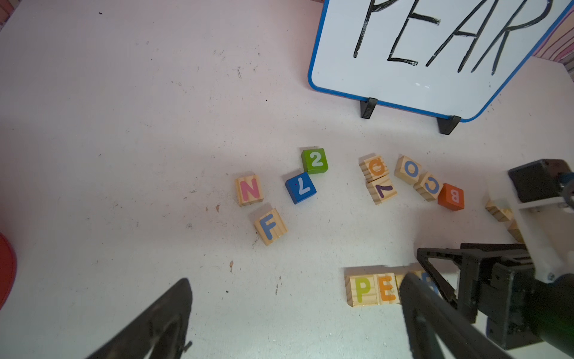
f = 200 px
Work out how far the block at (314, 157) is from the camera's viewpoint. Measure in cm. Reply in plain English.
The camera is 26.9 cm from the block at (314, 157).
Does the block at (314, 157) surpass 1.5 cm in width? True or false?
True.
